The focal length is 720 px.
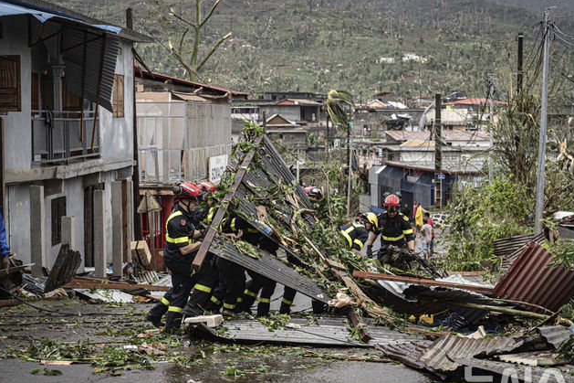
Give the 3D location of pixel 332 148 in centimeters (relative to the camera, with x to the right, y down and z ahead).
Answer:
(353, -332, 5578)

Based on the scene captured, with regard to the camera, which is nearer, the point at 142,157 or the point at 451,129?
the point at 142,157

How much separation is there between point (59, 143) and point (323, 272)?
909cm

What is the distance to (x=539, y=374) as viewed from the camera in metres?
5.83

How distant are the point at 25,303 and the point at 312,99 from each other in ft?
198

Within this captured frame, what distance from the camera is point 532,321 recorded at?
8740 millimetres

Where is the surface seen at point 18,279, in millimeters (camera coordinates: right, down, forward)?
(-4179, 1365, 11223)

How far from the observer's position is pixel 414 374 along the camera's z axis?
22.1ft

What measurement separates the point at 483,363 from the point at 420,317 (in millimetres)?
3917

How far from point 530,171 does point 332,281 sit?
13037 mm

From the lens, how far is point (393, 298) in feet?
30.6

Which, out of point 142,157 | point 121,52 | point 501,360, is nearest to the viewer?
point 501,360

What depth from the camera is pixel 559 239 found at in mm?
9094

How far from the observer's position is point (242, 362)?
7169 millimetres

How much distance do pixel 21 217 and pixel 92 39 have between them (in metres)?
3.88

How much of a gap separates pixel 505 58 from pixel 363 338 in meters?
21.9

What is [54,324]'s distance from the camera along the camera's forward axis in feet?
31.0

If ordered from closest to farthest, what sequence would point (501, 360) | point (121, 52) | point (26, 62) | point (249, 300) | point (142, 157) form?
point (501, 360)
point (249, 300)
point (26, 62)
point (121, 52)
point (142, 157)

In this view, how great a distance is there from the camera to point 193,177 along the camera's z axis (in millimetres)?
25157

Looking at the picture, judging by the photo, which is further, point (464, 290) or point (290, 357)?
point (464, 290)

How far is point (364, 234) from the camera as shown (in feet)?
37.4

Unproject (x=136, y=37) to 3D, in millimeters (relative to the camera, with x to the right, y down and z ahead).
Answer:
(-3994, -4090, 19178)

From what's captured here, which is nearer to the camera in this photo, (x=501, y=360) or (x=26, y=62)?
(x=501, y=360)
